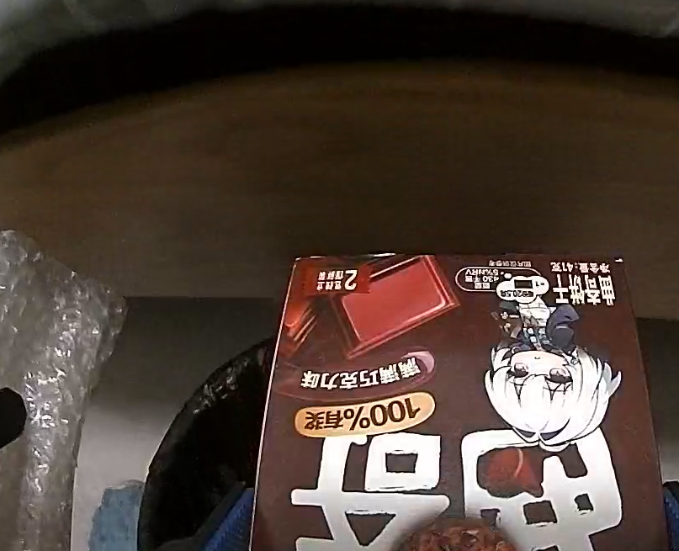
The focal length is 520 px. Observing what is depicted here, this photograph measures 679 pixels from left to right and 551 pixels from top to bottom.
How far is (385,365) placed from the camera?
0.117 metres

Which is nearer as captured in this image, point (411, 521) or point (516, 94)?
point (411, 521)

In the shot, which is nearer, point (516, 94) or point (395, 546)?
point (395, 546)

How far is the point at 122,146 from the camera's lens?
0.189 meters

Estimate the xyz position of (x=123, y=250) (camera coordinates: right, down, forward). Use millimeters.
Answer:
(-122, -17, 274)

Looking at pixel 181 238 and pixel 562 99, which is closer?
pixel 562 99

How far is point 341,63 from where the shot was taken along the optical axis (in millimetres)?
138

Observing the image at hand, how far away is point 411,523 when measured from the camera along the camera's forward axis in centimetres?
9.4

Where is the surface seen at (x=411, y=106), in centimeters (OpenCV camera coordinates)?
(1.9, -5.1, 14.8)

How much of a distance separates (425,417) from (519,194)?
100 mm

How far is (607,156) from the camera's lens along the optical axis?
14.4cm

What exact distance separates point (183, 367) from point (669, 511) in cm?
59.7

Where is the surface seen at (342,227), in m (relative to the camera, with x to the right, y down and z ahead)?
(0.001, -0.020, 0.220)

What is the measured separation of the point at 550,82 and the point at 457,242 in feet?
0.315

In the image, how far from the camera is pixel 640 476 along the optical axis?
0.089 m

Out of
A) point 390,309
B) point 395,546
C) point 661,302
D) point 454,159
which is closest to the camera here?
point 395,546

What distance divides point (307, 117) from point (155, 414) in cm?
53.0

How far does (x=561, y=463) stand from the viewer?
95mm

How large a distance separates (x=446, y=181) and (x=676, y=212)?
8.4cm

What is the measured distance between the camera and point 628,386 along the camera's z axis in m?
0.102

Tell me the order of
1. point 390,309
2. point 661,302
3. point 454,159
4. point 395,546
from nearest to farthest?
point 395,546 → point 390,309 → point 454,159 → point 661,302

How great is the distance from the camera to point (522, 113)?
0.139m

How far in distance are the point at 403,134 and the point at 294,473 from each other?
0.351 ft
